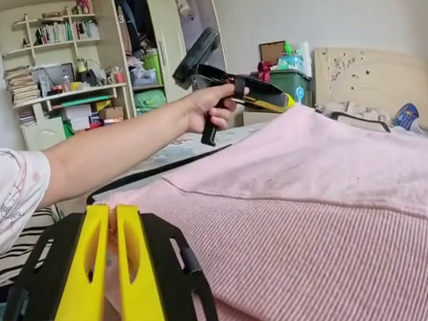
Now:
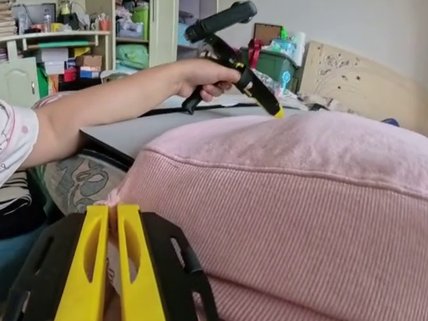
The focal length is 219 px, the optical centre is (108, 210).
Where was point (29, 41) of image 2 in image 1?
[53, 102]
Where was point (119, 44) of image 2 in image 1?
[136, 93]
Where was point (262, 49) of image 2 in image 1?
[271, 70]
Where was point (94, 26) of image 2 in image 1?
[111, 79]
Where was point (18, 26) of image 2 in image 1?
[41, 89]
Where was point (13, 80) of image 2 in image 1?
[43, 140]
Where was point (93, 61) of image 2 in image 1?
[115, 113]
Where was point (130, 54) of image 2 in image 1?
[149, 100]
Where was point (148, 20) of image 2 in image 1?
[159, 65]
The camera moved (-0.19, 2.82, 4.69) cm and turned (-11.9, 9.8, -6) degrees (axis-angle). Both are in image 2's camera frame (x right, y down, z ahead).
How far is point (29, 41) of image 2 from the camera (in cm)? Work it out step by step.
Same point in image 1: (53, 102)
Lens distortion: too large to triangulate
Depth ≈ 227.2 cm
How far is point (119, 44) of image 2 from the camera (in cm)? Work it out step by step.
Same point in image 1: (136, 93)
Lens distortion: too large to triangulate
Depth ≈ 273.9 cm
